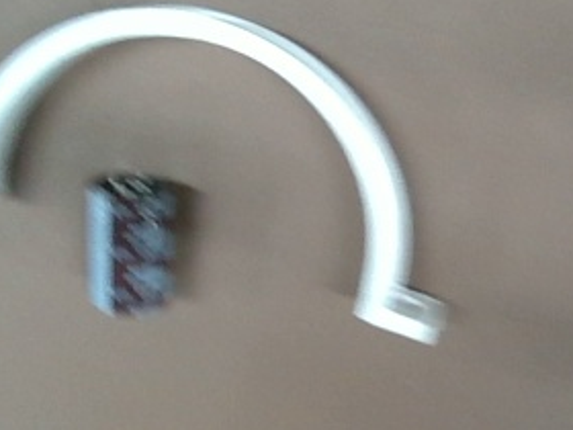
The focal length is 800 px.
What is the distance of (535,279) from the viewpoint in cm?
29.7

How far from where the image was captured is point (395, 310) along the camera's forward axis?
11.29 inches

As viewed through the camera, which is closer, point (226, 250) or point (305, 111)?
point (305, 111)

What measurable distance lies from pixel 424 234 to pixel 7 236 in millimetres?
166

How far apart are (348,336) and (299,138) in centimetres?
8.3

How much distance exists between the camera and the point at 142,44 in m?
0.30

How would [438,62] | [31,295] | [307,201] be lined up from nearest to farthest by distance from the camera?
[438,62] < [307,201] < [31,295]

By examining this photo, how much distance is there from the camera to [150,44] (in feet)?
0.98

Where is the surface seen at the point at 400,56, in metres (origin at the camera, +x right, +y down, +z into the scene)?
(0.041, -0.056, 0.281)

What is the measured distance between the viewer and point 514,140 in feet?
0.93

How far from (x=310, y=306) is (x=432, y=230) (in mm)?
59

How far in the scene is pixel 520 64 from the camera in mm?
273

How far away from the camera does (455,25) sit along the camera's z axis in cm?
27.4

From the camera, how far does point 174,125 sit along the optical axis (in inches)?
12.07

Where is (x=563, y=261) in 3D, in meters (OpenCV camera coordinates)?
(0.106, 0.017, 0.293)

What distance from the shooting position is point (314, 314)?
32.1 cm

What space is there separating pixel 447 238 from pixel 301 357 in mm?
79

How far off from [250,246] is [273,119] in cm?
5.2

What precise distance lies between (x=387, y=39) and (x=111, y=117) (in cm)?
10.7

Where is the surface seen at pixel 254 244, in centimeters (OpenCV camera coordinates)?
(-1.1, 1.2, 31.6)

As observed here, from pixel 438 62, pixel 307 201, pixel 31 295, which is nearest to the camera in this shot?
pixel 438 62

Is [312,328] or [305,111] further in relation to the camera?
[312,328]
